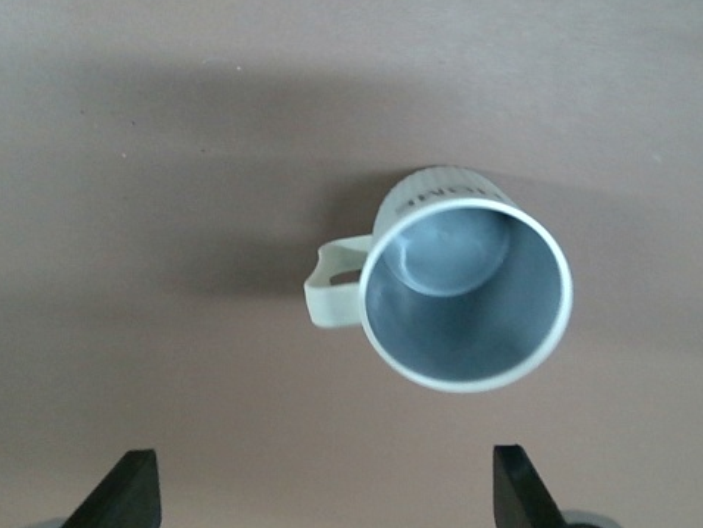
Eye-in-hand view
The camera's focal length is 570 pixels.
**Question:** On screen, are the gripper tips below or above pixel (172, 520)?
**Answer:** Above.

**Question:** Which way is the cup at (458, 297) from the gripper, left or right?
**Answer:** Right.

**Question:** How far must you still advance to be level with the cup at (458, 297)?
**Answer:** Around 15.0 cm.

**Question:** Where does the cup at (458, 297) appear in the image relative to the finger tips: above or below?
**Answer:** Above.

